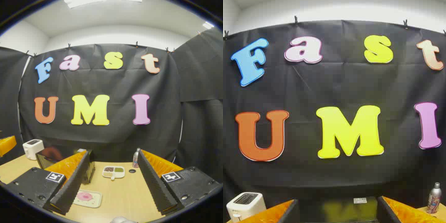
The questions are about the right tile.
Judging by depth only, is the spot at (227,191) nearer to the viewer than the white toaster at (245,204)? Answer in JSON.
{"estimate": false}
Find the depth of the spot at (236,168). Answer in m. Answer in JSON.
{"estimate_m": 0.702}
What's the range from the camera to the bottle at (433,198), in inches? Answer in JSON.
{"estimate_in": 20.1}
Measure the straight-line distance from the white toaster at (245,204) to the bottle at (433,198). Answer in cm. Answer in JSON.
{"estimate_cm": 78.0}
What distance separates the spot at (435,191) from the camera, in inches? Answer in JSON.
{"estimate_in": 20.5}
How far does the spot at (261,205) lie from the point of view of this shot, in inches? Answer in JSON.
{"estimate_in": 21.6}
